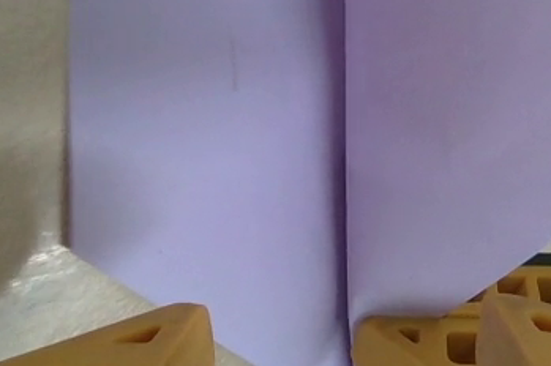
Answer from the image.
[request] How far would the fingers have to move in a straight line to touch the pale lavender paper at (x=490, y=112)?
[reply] 57 mm
